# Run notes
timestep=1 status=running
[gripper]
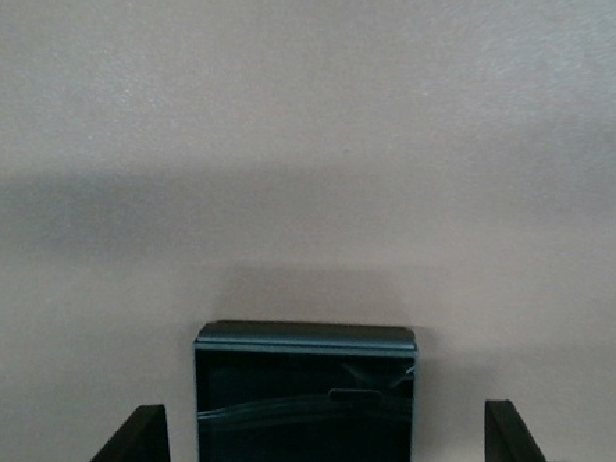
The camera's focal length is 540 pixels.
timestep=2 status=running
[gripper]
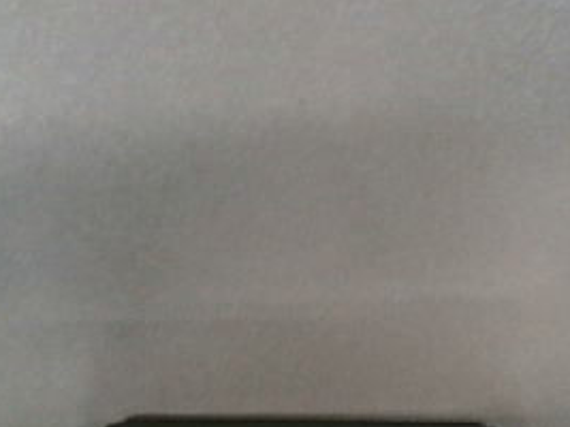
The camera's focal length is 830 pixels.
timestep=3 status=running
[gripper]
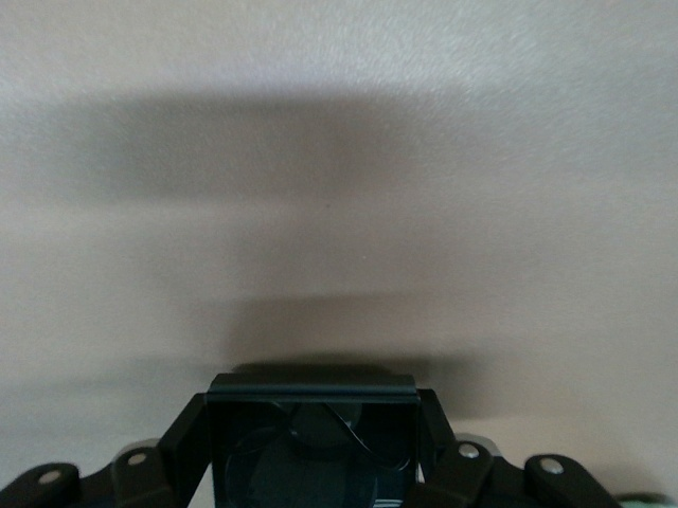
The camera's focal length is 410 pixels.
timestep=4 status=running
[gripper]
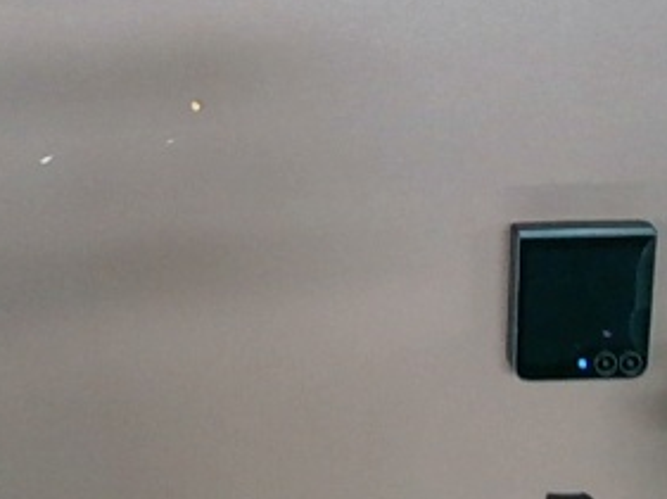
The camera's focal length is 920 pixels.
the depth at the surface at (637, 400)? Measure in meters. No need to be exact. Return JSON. {"value_m": 0.50}
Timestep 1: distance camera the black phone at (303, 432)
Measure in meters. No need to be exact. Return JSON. {"value_m": 0.17}
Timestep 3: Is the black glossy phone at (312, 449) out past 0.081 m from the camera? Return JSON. {"value": true}
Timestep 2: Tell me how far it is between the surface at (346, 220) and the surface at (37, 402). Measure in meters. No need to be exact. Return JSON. {"value_m": 0.07}
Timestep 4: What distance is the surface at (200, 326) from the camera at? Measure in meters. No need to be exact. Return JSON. {"value_m": 0.49}
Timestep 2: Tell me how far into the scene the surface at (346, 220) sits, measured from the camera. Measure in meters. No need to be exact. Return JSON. {"value_m": 0.14}
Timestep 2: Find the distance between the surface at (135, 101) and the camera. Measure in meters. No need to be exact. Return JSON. {"value_m": 0.14}
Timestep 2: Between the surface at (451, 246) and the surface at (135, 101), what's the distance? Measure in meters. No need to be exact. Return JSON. {"value_m": 0.06}
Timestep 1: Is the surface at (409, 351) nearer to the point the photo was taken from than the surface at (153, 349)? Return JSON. {"value": true}
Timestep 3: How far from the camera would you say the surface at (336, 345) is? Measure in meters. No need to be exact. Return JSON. {"value_m": 0.15}
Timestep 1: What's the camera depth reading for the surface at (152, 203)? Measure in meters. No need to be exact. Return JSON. {"value_m": 0.18}
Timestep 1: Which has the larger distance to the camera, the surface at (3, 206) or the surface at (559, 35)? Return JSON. {"value": "surface at (3, 206)"}
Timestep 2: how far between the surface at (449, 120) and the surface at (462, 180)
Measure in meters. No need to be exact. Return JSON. {"value_m": 0.01}
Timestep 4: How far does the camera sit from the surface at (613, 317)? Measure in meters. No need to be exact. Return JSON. {"value_m": 0.48}
